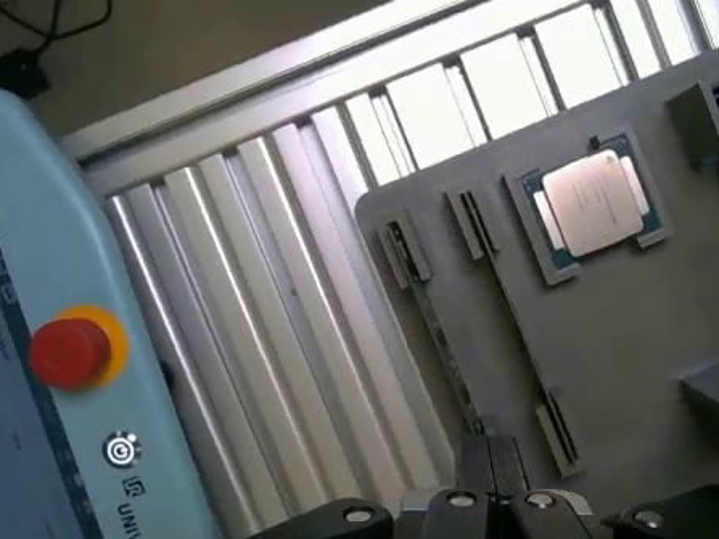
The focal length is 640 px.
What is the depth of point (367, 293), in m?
0.321
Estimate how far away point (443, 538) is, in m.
0.096
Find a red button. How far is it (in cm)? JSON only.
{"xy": [69, 354], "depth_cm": 26.1}
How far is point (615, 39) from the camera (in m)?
0.317
